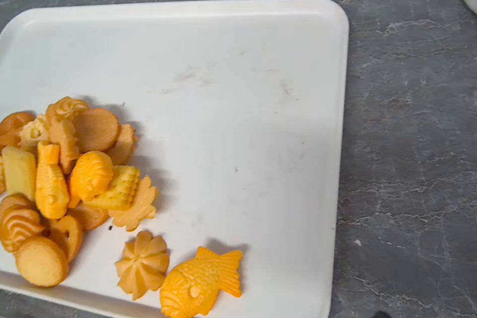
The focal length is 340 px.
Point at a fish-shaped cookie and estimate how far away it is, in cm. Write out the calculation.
Pixel: (207, 273)
Edges: (161, 303), (240, 260)
Apparent size = √((240 − 161)² + (303 − 260)²) = 90 px
True size ≈ 6.0 cm
Depth = focal length × true size ÷ apparent size = 340 × 6.0 ÷ 90 = 22.7 cm
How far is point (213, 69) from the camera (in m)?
0.318
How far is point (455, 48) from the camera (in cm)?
27.5
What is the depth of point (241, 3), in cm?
32.9
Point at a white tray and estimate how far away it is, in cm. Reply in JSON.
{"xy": [223, 77], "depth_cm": 31.2}
